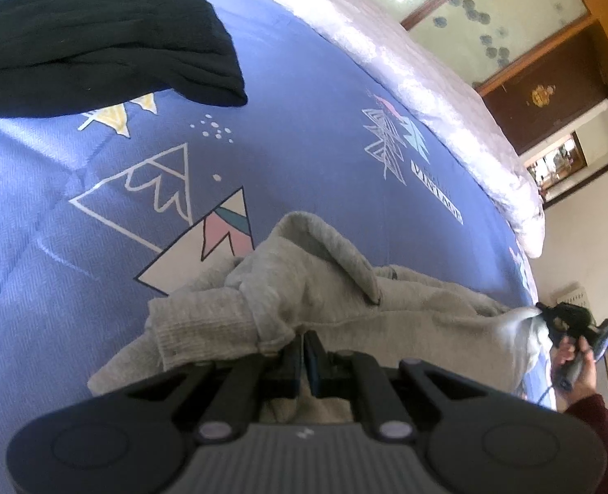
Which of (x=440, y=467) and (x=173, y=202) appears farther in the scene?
(x=173, y=202)

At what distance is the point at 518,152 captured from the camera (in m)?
2.180

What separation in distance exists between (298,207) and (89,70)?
0.666ft

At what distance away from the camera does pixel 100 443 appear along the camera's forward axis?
4.3cm

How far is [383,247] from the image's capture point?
0.294 meters

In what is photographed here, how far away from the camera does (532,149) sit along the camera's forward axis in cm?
212.2

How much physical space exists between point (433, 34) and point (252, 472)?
2.242 meters

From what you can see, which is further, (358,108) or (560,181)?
(560,181)

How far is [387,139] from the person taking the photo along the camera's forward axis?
451mm

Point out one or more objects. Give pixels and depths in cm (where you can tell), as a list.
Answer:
- dark wooden door (543, 89)
- black garment (92, 48)
- blue printed bedspread (92, 216): 13.7 cm
- ribbed waistband (199, 334)

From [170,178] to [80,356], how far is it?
122mm

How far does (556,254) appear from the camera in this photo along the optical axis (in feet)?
4.767

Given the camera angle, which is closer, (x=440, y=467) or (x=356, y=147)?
(x=440, y=467)

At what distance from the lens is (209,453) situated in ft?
0.153

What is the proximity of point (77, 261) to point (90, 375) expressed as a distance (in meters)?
0.057

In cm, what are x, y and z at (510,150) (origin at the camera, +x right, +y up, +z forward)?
(76.7, 37.6, 90.0)

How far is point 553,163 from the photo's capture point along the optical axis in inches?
90.37

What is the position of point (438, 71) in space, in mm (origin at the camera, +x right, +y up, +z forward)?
(478, 644, 883)
